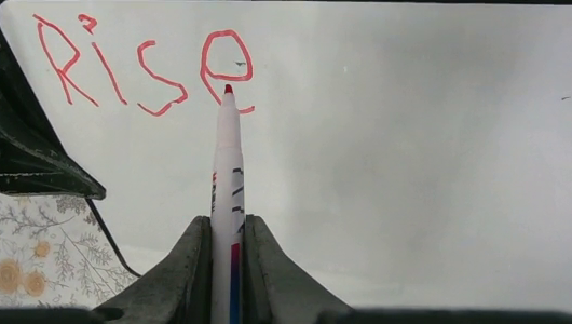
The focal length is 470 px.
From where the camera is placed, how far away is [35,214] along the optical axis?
1.680ft

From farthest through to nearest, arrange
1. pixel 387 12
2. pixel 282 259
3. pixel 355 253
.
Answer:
pixel 355 253
pixel 387 12
pixel 282 259

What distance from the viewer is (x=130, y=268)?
1.398 feet

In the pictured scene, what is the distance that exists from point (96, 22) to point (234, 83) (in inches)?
3.29

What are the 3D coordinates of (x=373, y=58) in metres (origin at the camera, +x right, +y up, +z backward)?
(0.042, 0.051, -0.238)

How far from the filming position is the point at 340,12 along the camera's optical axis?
0.23 metres

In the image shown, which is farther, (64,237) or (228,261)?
(64,237)

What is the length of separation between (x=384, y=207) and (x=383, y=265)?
2.09 inches

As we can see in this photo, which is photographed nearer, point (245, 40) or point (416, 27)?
point (416, 27)

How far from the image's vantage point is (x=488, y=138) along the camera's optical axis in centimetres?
25.0

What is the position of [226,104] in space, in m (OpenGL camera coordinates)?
(-0.022, 0.021, -0.167)

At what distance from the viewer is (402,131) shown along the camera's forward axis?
26.1cm

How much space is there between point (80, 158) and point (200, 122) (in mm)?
109

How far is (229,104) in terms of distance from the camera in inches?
6.58

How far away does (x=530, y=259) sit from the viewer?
29.0cm

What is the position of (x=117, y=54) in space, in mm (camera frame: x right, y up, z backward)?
(-98, 62, -261)

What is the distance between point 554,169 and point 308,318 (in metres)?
0.22

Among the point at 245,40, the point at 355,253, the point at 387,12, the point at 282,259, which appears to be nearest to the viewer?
the point at 282,259

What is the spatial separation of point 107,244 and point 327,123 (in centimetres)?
32.6

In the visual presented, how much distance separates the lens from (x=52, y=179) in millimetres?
332

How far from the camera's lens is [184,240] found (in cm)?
11.7

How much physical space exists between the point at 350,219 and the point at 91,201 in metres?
0.21

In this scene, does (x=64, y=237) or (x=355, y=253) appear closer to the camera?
(x=355, y=253)
